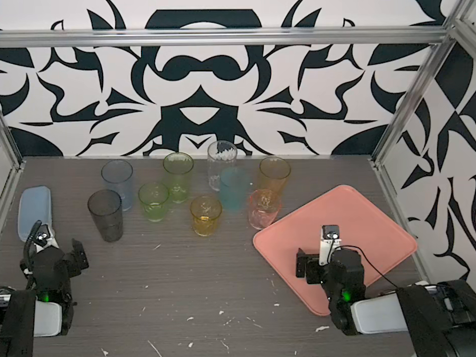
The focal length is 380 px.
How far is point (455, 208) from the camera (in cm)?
94.2
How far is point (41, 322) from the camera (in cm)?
61.8
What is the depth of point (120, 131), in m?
1.213
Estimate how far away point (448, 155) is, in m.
0.981
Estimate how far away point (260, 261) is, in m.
1.004
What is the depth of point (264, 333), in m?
0.883
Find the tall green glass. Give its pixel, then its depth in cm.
(178, 166), 103.9 cm
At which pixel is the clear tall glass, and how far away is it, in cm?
(223, 157), 113.6 cm
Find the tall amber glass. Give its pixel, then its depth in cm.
(274, 172), 102.3 cm
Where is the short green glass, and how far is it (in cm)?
(154, 203), 111.5 cm
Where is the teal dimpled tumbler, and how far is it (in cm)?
(235, 186), 104.7 cm
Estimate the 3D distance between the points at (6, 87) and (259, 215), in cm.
80.0
